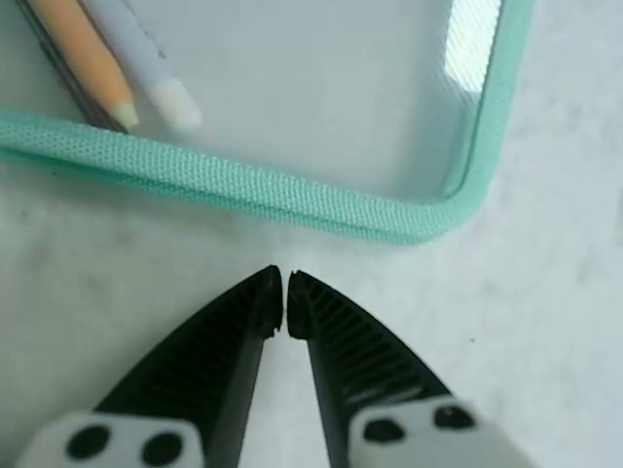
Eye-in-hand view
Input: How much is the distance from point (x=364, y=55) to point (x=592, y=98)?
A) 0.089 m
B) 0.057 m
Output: A) 0.089 m
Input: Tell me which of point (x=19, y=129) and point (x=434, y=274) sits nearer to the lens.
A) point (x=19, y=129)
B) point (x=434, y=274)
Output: A) point (x=19, y=129)
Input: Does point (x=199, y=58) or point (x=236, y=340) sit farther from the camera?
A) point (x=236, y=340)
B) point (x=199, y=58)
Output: B) point (x=199, y=58)
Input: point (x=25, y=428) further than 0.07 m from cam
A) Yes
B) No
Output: A) Yes
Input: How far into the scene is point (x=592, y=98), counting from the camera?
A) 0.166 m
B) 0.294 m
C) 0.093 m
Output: A) 0.166 m
